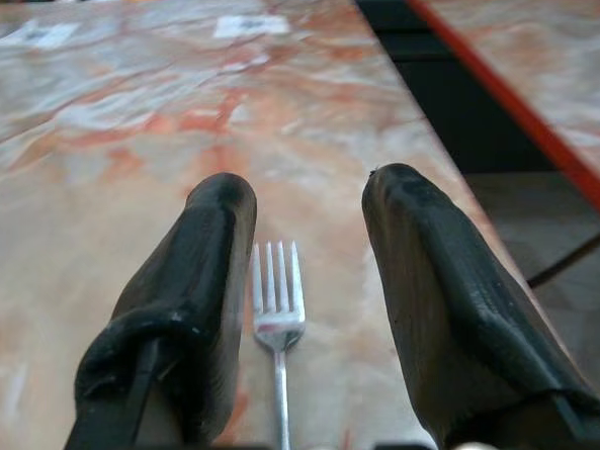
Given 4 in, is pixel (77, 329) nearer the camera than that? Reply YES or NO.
NO.
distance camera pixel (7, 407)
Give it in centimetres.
15.9 cm.
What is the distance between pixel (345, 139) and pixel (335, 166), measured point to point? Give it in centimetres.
4.1 cm.
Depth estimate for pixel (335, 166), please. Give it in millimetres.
291 mm.
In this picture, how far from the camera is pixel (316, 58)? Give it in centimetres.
46.7 cm.
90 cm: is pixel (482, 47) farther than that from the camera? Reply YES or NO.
NO.
